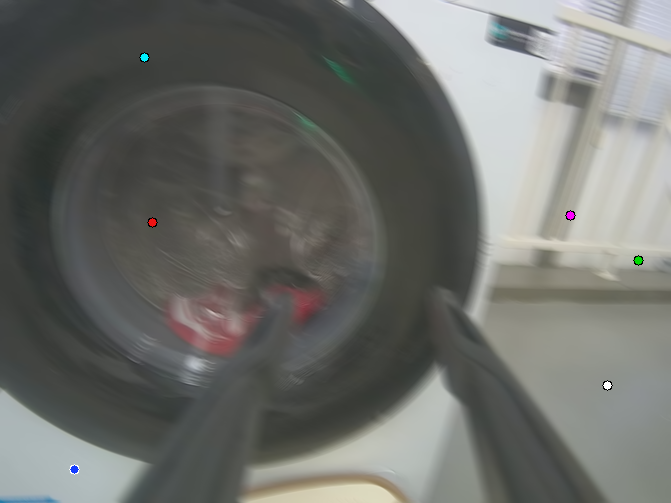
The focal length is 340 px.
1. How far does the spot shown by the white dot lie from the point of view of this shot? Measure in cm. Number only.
91.4
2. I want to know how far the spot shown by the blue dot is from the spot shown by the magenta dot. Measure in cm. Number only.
192.3
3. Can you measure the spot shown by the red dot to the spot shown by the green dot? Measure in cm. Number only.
220.0
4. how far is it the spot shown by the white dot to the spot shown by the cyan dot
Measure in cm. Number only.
127.8
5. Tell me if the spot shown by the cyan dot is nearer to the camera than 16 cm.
no
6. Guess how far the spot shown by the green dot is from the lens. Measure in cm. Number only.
163.9
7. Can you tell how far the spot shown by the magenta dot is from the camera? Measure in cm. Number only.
156.6
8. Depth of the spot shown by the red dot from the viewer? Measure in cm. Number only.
39.5
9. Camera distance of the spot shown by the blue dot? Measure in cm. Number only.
41.4
